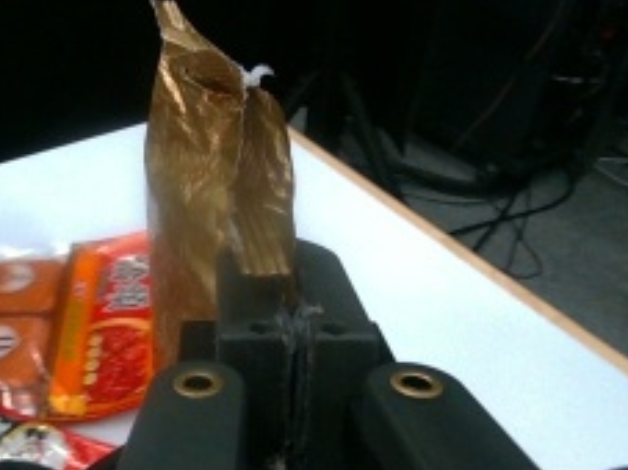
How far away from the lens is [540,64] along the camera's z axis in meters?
1.533

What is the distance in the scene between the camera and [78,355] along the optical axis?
400mm

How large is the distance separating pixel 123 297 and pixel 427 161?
1434mm

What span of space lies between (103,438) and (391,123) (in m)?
1.439

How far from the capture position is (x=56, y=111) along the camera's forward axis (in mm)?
1242

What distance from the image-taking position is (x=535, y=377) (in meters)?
0.455

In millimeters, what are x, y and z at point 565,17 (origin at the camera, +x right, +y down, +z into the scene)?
(539, -474, 1445)

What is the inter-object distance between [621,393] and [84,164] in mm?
512

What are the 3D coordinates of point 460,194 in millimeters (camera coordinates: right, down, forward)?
(401, -111, 1796)

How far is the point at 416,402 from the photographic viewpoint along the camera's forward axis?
2.81 inches

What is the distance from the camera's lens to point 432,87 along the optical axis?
1.610m

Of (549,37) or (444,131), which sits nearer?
(549,37)

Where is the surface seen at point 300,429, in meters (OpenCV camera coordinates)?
(-0.002, 0.027, 0.084)

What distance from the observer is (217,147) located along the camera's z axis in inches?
4.24

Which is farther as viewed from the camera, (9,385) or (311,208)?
(311,208)

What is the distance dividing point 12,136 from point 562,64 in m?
1.398

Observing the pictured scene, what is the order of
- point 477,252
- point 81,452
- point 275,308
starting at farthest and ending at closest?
point 477,252 → point 81,452 → point 275,308

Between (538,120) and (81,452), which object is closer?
(81,452)

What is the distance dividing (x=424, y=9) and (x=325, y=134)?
44.1 centimetres

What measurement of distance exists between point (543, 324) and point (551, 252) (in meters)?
1.213

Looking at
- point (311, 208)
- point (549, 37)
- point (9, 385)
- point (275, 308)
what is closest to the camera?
point (275, 308)

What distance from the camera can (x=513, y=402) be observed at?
0.434m

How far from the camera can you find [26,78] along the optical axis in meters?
1.157
